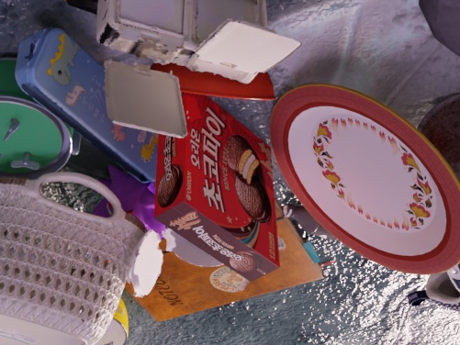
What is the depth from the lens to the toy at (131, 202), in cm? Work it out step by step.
Edge pixels: (98, 205), (166, 228)
Physical size across the view ≈ 7.8 cm
Size in the image = √((166 − 98)² + (228 − 205)²) = 72 px
Focal length ≈ 840 px
Distance from the camera = focal length × physical size / size in the image = 840 × 7.8 / 72 = 91.0 cm
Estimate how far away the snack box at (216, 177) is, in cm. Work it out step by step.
Edge pixels: (207, 96), (218, 265)
Physical size across the view ≈ 16.5 cm
Size in the image = √((218 − 207)² + (265 − 96)²) = 169 px
Distance from the camera = focal length × physical size / size in the image = 840 × 16.5 / 169 = 82.0 cm
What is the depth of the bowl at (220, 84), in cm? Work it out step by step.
Edge pixels: (152, 69), (272, 81)
Physical size across the view ≈ 10.9 cm
Size in the image = √((272 − 152)² + (81 − 69)²) = 121 px
Distance from the camera = focal length × physical size / size in the image = 840 × 10.9 / 121 = 75.7 cm
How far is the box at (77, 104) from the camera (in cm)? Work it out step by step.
Edge pixels: (19, 45), (155, 151)
Physical size across the view ≈ 16.4 cm
Size in the image = √((155 − 19)² + (151 − 45)²) = 172 px
Distance from the camera = focal length × physical size / size in the image = 840 × 16.4 / 172 = 80.1 cm
